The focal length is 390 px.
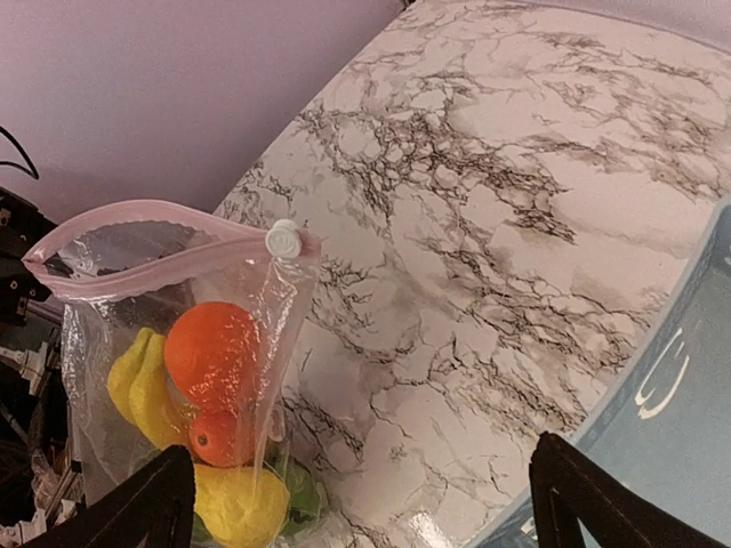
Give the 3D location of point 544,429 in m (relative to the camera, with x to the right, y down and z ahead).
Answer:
(0.141, 0.119, 0.256)

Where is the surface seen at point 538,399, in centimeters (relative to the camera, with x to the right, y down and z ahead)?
(14.0, 9.8, 26.9)

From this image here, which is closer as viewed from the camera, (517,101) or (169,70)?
(517,101)

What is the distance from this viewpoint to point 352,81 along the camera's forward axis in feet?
2.068

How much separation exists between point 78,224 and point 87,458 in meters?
0.721

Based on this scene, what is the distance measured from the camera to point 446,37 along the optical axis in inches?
21.19

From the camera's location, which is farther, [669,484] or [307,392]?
[307,392]

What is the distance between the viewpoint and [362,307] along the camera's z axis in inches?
16.04

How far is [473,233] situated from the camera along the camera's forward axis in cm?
36.8

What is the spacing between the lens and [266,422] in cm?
24.3

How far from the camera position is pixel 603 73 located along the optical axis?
13.67 inches

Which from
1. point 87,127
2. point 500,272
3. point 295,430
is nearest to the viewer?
point 500,272

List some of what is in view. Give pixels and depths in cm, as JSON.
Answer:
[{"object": "white slider", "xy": [282, 239], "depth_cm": 16.7}]

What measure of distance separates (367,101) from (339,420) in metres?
0.459

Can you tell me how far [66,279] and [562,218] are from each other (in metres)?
0.391

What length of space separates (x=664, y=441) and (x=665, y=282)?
0.398ft

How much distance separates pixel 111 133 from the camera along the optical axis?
23.11 inches

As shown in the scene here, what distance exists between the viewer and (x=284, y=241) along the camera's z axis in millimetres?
167
